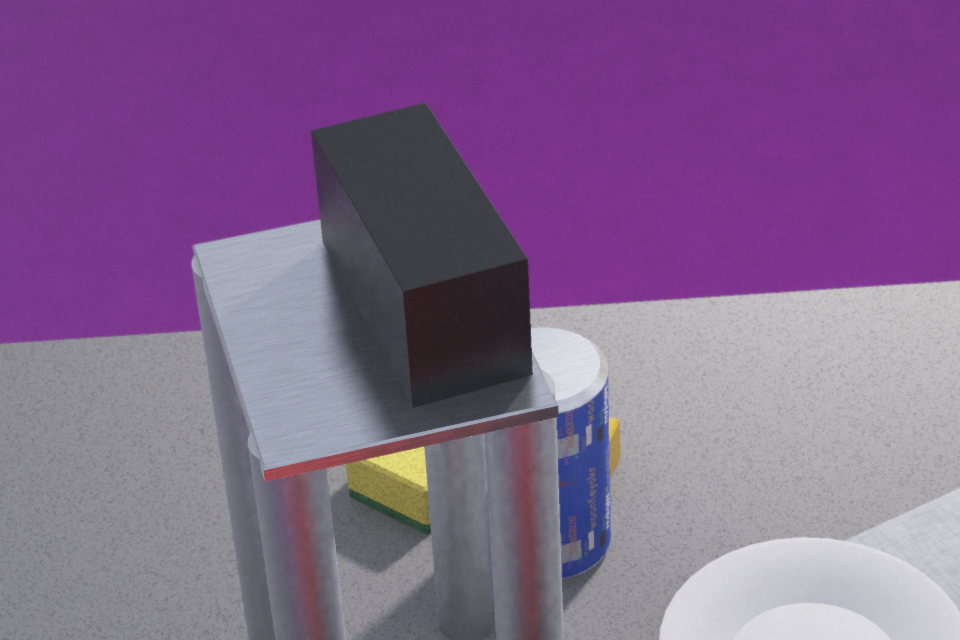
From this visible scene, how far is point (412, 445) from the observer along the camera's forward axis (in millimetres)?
949

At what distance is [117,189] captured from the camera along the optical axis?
2.959 metres

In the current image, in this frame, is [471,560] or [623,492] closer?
[471,560]

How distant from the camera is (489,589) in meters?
1.195

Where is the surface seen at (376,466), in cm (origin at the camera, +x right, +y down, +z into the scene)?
(-5.5, 7.8, 126.7)

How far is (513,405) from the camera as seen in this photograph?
958 mm

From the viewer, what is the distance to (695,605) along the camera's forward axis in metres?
1.202

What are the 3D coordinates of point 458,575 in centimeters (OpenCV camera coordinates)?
(-1.1, 12.6, 118.0)

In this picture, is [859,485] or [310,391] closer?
[310,391]

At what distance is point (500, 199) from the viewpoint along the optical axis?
2906 millimetres

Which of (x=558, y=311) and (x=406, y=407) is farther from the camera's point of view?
(x=558, y=311)

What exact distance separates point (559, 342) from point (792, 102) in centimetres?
189.7

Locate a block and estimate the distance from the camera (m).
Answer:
(423, 254), 0.940 m

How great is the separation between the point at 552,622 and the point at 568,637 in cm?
17.6

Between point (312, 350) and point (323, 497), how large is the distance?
6.6 cm

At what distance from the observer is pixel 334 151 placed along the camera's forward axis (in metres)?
0.998

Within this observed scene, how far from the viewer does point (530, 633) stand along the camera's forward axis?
103.5cm

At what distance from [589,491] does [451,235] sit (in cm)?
29.3
